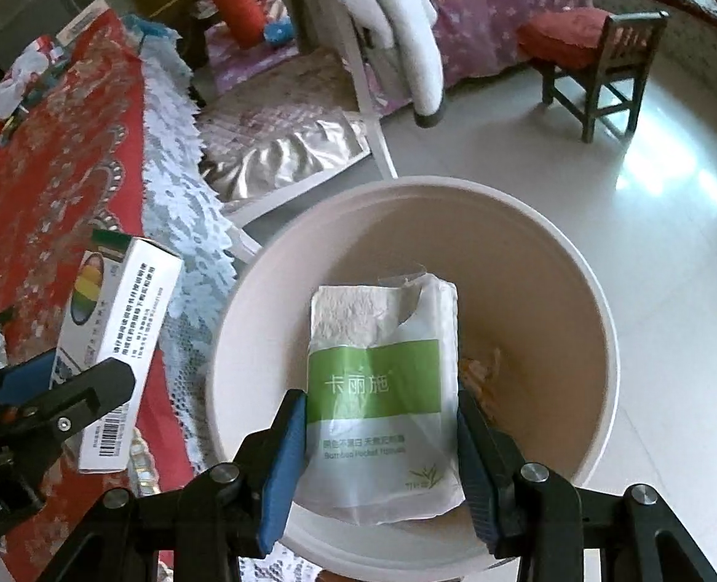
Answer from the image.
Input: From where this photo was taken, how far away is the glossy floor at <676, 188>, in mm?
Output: 893
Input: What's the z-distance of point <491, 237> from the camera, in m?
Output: 0.266
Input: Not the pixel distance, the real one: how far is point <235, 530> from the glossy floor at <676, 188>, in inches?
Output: 55.5
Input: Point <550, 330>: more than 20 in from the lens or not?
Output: no
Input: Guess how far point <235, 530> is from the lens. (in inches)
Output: 2.5
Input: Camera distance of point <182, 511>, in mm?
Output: 63
